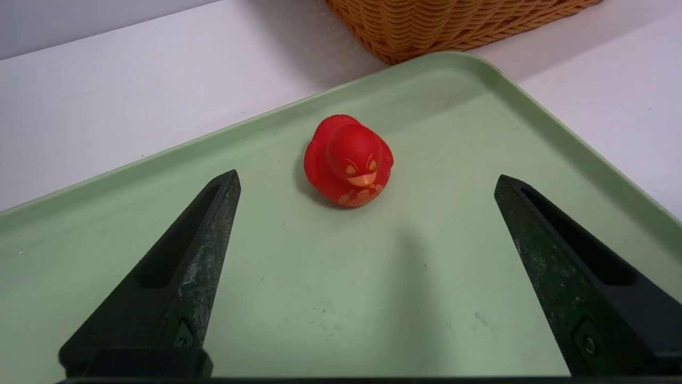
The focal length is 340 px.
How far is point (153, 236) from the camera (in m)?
0.179
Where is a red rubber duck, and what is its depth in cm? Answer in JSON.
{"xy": [349, 156], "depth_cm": 15.7}
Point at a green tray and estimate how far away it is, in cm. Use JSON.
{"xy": [375, 289], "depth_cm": 16.1}
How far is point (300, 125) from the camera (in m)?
0.219
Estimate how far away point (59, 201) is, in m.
0.181
